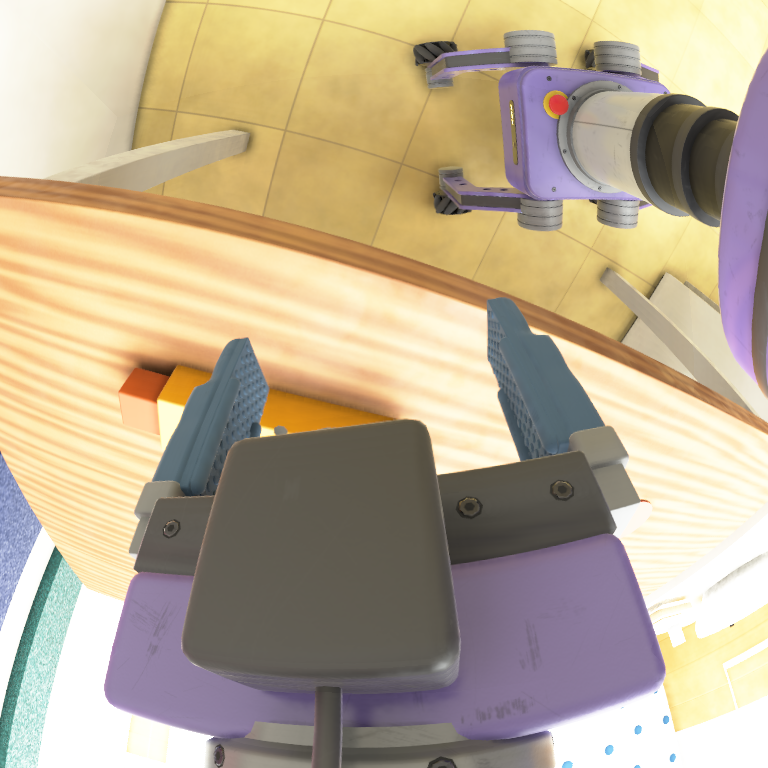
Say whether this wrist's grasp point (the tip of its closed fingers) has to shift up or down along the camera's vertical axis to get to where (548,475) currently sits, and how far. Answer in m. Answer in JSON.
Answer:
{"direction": "down", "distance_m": 0.033}

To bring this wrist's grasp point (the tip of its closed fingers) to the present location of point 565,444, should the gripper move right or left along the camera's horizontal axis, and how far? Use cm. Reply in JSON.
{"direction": "right", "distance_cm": 4.9}

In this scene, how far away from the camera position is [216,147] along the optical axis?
62.5 centimetres

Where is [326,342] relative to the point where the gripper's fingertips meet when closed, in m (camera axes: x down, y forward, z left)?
(-0.012, 0.095, 0.032)

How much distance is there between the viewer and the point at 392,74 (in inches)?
28.54

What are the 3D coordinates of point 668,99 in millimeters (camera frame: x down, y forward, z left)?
(-329, 287, -329)

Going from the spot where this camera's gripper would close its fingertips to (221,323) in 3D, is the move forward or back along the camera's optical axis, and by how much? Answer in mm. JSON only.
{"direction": "forward", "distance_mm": 83}

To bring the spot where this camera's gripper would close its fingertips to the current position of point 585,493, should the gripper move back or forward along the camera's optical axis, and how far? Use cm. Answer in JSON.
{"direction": "back", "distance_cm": 9.3}

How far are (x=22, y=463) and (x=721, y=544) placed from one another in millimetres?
1281

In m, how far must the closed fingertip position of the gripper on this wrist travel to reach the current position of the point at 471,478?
0.094

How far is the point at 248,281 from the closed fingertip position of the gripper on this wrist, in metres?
0.111

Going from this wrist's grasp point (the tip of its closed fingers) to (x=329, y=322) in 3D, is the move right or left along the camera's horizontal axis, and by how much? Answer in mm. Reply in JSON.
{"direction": "left", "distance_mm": 29}

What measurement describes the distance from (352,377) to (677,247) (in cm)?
128.7

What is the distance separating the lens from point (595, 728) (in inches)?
41.09

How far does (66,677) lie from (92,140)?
65.46 inches

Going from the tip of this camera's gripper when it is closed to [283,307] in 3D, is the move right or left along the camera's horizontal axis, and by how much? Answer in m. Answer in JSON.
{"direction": "left", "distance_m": 0.056}

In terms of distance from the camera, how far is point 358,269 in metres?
0.222

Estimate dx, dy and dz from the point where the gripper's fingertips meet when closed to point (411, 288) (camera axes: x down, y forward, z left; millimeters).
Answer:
(-42, 73, -22)

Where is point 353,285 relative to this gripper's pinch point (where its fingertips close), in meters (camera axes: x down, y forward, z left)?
(-0.043, 0.071, 0.012)

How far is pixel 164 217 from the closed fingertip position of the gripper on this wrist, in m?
0.156
